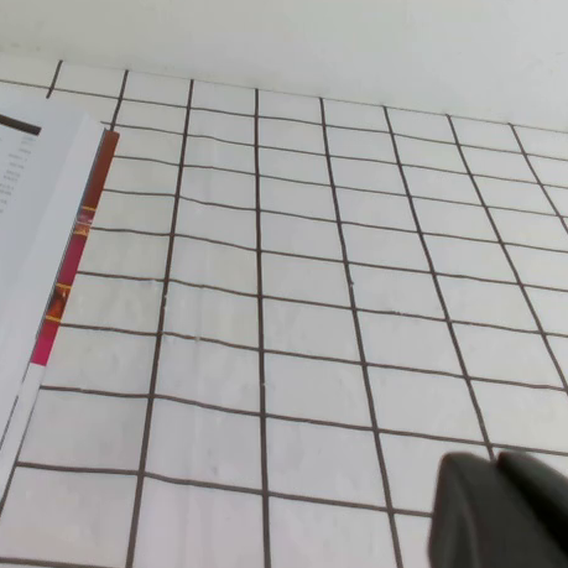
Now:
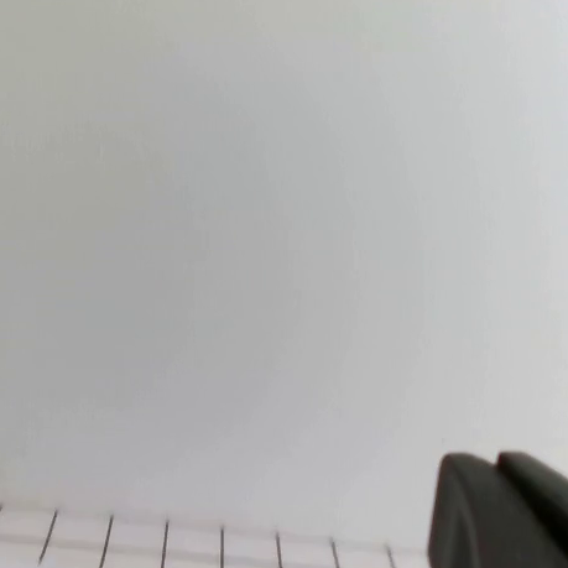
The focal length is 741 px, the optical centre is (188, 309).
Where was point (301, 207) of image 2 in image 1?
out of view
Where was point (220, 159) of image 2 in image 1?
out of view
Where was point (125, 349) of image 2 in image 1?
out of view
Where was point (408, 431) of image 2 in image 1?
out of view
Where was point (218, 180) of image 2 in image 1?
out of view
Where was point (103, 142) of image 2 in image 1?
out of view
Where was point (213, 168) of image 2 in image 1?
out of view
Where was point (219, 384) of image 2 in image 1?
out of view
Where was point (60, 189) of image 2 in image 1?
out of view
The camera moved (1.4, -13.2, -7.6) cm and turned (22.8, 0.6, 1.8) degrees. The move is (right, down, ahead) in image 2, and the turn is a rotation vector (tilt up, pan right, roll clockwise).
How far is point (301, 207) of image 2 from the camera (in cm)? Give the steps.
Match in image 1: out of view, so can't triangulate
Depth by eye ≈ 54.5 cm
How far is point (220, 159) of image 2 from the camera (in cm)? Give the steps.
Match in image 1: out of view, so can't triangulate
Depth by eye ≈ 53.6 cm
